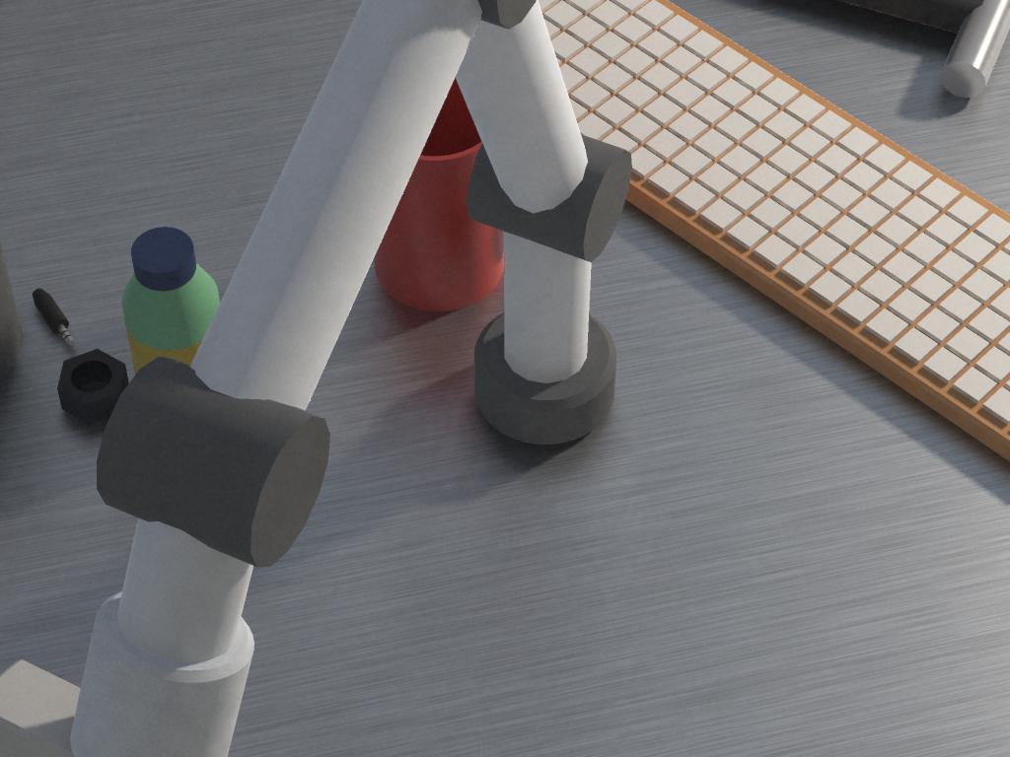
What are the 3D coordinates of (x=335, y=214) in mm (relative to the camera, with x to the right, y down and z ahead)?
(-59, -57, 822)

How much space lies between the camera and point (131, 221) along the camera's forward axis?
130.5cm

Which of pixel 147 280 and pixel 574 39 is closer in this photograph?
pixel 147 280

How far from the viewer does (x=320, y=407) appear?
1223mm

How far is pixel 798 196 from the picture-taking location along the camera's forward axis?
4.250 feet

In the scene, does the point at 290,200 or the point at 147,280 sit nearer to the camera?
the point at 290,200

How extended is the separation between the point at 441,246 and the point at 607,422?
0.409 ft

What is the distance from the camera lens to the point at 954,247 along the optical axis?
127.2 centimetres

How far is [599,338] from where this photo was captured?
120.8 cm

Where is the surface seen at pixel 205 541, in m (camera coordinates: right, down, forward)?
(-0.101, 0.055, 0.798)

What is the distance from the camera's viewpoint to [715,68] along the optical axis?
135.9cm

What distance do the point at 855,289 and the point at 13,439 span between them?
1.465 ft

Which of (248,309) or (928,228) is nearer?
(248,309)

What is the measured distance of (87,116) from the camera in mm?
1357

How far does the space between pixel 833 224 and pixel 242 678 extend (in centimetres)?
55.3

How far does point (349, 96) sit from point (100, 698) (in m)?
0.230

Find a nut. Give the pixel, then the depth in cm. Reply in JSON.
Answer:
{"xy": [88, 373], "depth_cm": 122.7}

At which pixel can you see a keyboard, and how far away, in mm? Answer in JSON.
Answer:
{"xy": [800, 201], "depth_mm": 1293}

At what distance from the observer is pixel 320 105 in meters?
0.844
